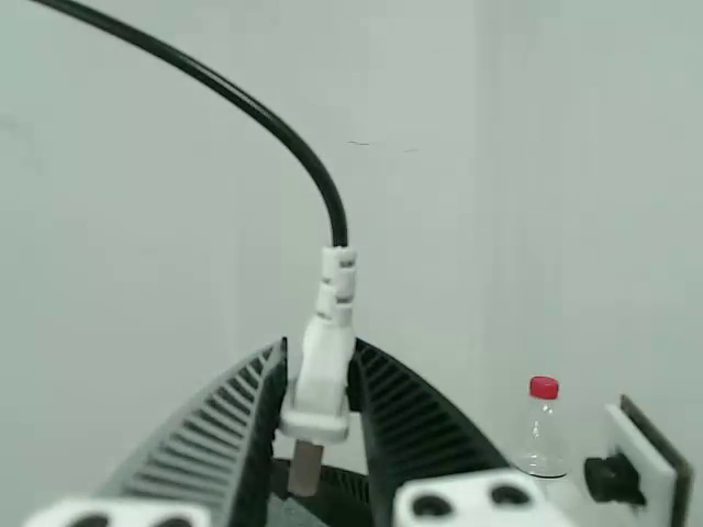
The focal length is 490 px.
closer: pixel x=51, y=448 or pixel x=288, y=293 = Pixel x=51, y=448
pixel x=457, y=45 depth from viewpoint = 0.64 m
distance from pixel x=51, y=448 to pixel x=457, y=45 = 0.69 m
